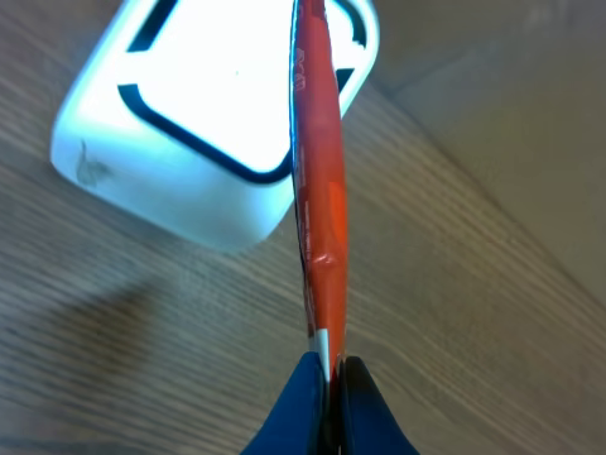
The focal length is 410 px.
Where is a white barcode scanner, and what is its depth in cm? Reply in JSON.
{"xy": [169, 143], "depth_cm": 14.9}
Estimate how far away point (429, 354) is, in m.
0.290
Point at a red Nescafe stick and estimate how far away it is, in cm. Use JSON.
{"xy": [318, 171], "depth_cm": 8.9}
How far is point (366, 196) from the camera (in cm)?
27.1
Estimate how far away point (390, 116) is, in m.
0.289
